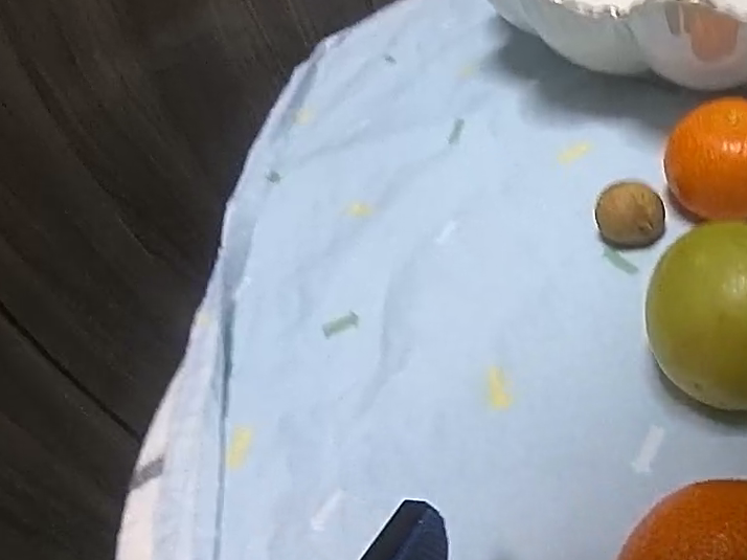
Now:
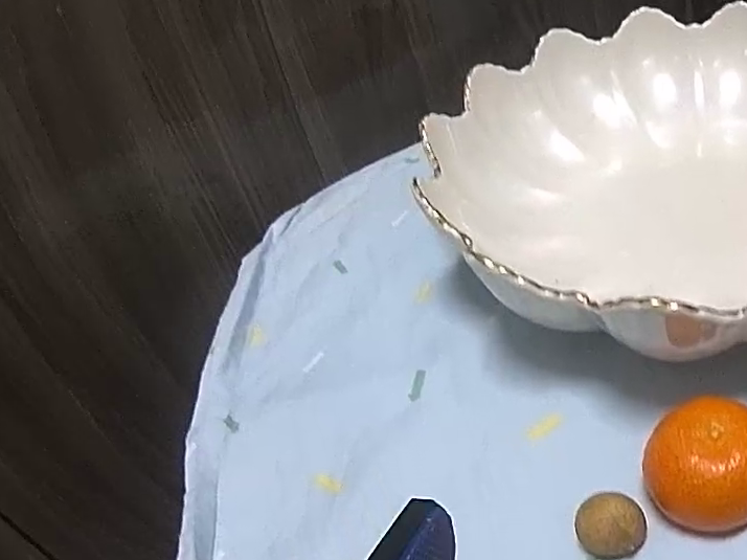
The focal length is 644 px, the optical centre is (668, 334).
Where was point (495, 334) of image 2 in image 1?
[533, 91]
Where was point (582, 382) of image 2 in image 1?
[614, 119]
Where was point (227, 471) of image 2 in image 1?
[265, 213]
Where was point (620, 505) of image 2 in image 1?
[640, 189]
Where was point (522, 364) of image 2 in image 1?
[557, 109]
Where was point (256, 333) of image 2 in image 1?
[305, 114]
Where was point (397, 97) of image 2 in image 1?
out of view
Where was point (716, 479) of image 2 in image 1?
[731, 155]
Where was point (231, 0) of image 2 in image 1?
out of view
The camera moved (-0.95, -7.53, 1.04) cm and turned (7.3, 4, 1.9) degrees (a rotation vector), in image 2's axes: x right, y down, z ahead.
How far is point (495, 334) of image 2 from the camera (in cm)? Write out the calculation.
Same point in image 1: (533, 91)
Lens distortion: too large to triangulate
Depth by eye: about 28.0 cm
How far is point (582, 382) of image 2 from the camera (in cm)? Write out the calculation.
Same point in image 1: (614, 119)
Lens distortion: too large to triangulate
Depth by eye: about 25.9 cm
